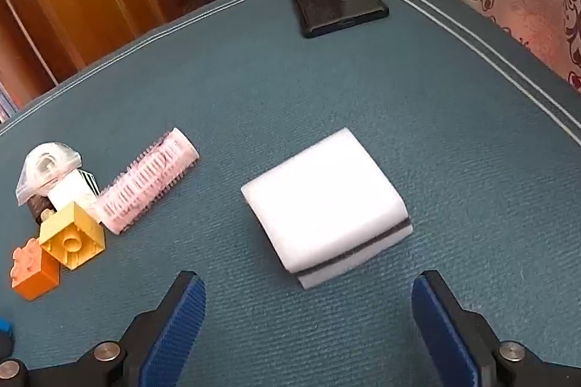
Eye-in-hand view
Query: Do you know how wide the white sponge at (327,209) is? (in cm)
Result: Somewhere near 5.0 centimeters.
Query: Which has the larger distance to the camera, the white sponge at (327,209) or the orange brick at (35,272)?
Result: The orange brick is more distant.
